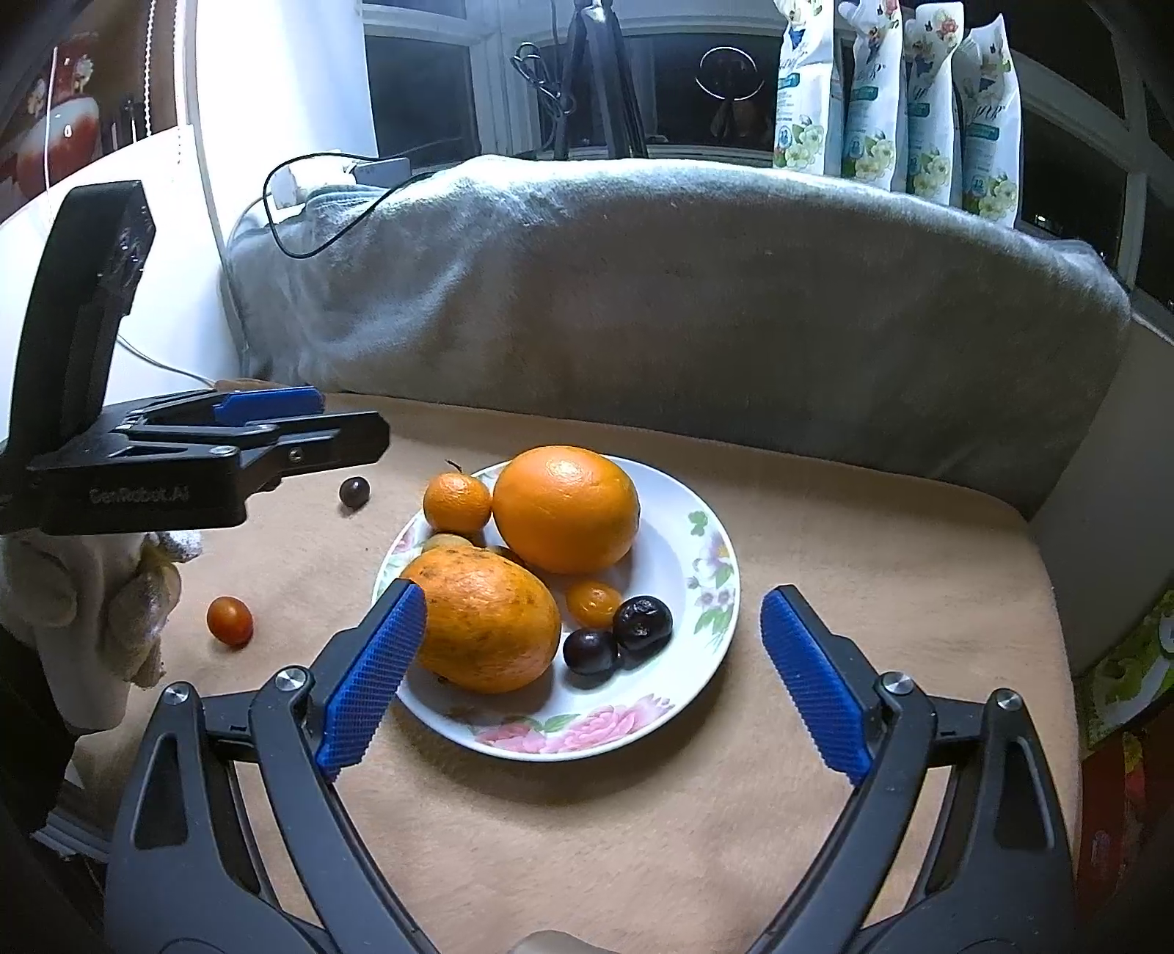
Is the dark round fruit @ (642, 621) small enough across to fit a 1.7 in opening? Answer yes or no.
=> yes
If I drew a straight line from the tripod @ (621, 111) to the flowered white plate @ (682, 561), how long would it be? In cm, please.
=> about 32.5 cm
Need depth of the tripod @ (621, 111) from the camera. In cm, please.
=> about 27.0 cm
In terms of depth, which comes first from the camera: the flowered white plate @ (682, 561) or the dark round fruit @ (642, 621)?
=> the dark round fruit
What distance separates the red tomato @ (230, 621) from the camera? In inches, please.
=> about 7.7 in
